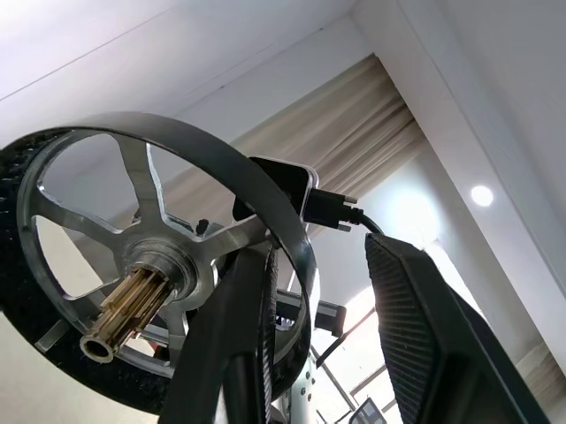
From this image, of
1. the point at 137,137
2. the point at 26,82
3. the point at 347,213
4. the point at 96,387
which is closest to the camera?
the point at 137,137

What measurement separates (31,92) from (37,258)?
1.07 metres

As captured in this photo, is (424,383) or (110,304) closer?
(424,383)

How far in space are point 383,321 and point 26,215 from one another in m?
0.12

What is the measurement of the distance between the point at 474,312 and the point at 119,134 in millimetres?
88

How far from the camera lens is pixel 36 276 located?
0.14 metres

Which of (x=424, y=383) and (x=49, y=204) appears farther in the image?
(x=49, y=204)

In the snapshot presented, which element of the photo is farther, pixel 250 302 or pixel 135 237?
pixel 135 237

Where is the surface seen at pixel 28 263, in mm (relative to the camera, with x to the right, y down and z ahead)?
(-99, 18, 132)

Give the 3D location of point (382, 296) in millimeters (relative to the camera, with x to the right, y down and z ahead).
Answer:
(24, 20, 85)

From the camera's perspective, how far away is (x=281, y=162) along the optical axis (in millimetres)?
210

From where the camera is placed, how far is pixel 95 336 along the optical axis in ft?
0.31

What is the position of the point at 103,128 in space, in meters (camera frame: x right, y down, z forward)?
(-0.044, -0.021, 0.082)

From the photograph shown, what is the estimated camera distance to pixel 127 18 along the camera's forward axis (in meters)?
0.94

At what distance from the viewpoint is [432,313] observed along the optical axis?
6.2 cm

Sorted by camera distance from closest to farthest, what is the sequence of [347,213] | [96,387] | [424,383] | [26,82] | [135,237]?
[424,383]
[135,237]
[96,387]
[347,213]
[26,82]

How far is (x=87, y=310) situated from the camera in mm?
144

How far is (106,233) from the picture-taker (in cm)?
11.6

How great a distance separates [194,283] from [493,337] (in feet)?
0.27

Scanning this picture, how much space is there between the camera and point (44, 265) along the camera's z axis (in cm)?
13.7

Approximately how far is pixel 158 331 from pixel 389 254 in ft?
0.34

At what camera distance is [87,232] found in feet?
0.39

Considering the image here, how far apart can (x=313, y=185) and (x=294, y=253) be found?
0.441 feet
